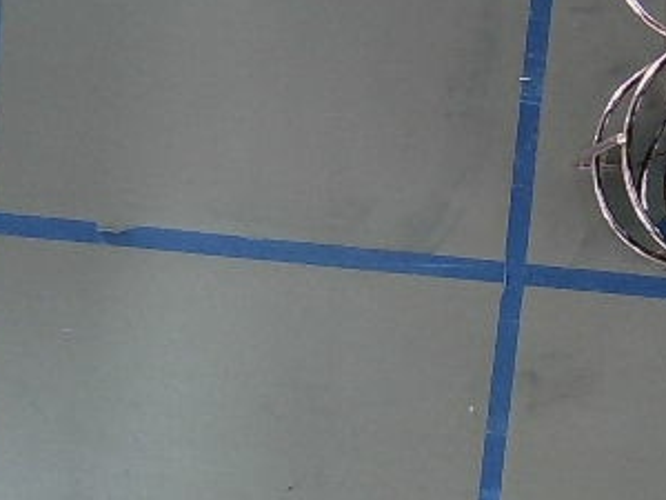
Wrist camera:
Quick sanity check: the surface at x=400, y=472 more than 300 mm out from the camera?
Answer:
Yes.
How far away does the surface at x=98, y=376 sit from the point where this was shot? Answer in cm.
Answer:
~48.2 cm.
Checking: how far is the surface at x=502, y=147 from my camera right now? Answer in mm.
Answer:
~462 mm.
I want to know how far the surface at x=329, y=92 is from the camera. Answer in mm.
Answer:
~468 mm.
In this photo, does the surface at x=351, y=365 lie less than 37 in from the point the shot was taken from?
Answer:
Yes.
